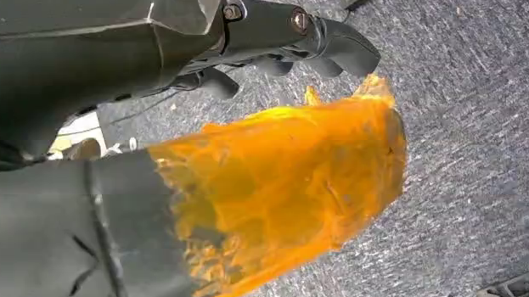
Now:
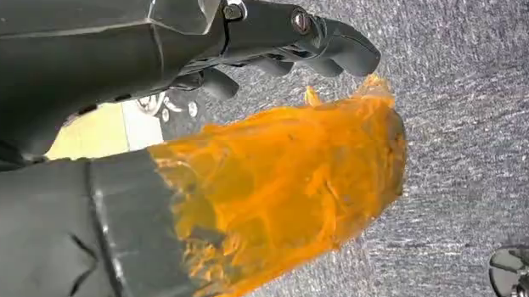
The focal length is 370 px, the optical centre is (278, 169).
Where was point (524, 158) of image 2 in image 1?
[469, 201]
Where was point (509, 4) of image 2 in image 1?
[414, 80]
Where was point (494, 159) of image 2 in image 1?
[446, 207]
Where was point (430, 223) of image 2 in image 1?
[410, 283]
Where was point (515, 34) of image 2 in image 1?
[426, 101]
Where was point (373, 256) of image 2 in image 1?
out of view
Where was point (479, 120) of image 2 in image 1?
[422, 177]
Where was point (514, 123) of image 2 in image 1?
[450, 173]
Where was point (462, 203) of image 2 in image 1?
[432, 255]
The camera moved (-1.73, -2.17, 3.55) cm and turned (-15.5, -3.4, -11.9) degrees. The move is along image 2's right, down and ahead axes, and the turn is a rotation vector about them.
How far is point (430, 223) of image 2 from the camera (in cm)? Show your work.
In image 1: (410, 283)
Lens distortion: small
Corrected for the turn = (410, 283) rotated by (15.5, 3.4, 11.9) degrees = (412, 207)
Shift in x = 412 - 430 = -18 px
Pixels from centre = 412 - 278 = 134 px
Depth = (focal length * move right - pixels from centre * move ahead) / shift = (370 * (-1.73) - 134 * 3.55) / (-18) = (-640.1 - 475.7) / (-18) = -1115.8 / (-18) = 62.0 cm
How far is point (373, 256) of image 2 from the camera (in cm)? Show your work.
In image 1: out of view, so can't triangulate
Depth by eye ~ 70.8 cm
